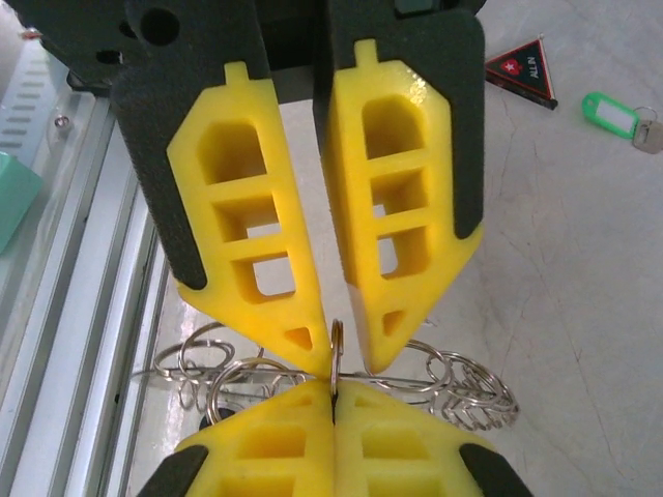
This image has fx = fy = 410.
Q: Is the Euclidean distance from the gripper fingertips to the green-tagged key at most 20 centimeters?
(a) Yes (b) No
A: b
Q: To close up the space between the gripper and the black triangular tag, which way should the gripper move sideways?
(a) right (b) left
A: a
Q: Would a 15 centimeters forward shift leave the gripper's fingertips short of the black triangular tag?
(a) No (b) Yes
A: b
